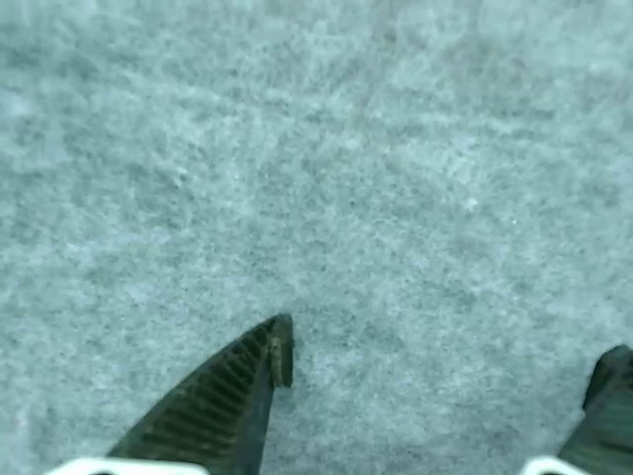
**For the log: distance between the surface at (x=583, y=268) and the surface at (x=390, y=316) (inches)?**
2.0 inches.

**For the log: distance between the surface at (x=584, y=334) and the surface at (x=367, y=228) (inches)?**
2.5 inches.

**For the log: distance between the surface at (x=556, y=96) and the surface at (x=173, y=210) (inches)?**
3.9 inches.

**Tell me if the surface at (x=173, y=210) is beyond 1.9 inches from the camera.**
Yes.

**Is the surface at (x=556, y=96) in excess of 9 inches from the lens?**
No.

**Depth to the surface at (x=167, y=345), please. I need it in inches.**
4.8 inches.

